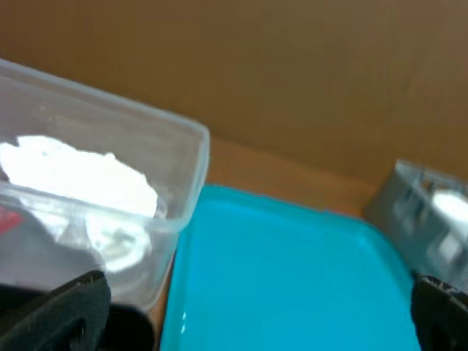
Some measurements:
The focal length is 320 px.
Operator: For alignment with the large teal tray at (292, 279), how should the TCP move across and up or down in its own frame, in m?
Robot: right: 0.034 / down: 0.186
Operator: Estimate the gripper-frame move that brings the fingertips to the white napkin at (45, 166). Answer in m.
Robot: left: 0.201 / down: 0.047 / forward: 0.194
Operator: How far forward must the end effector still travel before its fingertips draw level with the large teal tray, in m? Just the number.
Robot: 0.196
